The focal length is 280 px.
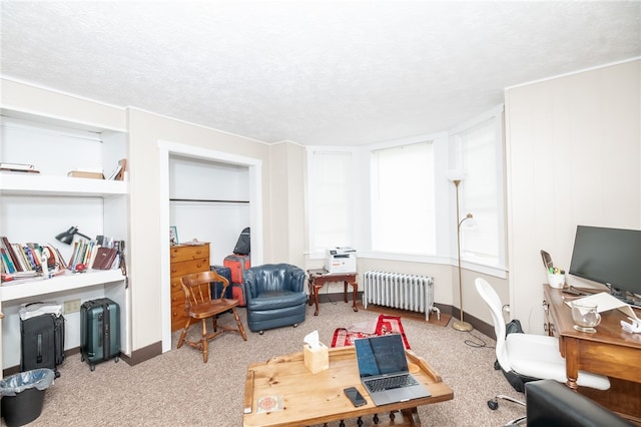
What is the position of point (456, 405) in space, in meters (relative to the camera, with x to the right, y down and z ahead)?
(1.01, 1.43, 2.10)

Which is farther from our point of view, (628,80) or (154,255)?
(154,255)

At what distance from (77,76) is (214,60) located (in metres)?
1.20

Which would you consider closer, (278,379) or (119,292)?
(278,379)

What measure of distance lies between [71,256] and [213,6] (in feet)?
9.55

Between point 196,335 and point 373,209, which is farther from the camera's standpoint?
point 373,209

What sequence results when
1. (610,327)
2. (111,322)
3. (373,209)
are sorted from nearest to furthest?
(610,327)
(111,322)
(373,209)

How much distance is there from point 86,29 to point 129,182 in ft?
4.88

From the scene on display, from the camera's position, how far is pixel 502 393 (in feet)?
7.32

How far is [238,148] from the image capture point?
4.00 meters

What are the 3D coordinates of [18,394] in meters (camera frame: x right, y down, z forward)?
(-2.11, 1.26, 1.96)

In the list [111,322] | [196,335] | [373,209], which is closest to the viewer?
[111,322]

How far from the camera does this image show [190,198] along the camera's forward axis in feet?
14.7

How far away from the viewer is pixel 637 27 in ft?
5.92

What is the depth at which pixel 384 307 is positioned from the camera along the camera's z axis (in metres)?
4.31

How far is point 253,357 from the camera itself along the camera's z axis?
2883mm

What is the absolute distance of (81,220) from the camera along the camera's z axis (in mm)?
3039

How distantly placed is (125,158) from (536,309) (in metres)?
4.22

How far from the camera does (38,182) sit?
2330 mm

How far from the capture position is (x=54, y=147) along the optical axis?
2.86m

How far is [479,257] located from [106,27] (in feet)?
13.5

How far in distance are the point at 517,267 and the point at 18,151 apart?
4781mm

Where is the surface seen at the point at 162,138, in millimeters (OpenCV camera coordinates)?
(-1756, -831, 3131)
